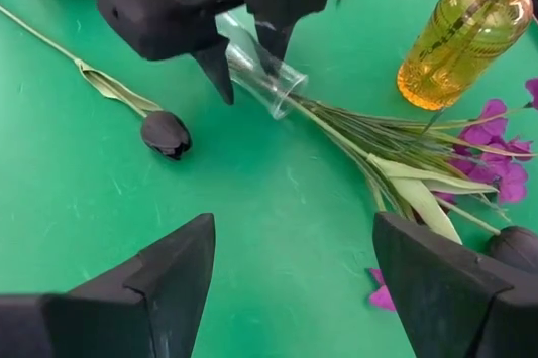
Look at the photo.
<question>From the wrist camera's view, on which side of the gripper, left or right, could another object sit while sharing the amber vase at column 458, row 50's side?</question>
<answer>right</answer>
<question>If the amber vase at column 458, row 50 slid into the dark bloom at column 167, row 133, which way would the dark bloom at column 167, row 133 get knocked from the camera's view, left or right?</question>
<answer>left</answer>
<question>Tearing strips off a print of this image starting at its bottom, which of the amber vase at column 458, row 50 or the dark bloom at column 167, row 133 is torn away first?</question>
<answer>the dark bloom</answer>
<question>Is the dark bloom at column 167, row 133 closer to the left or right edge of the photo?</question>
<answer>left</answer>
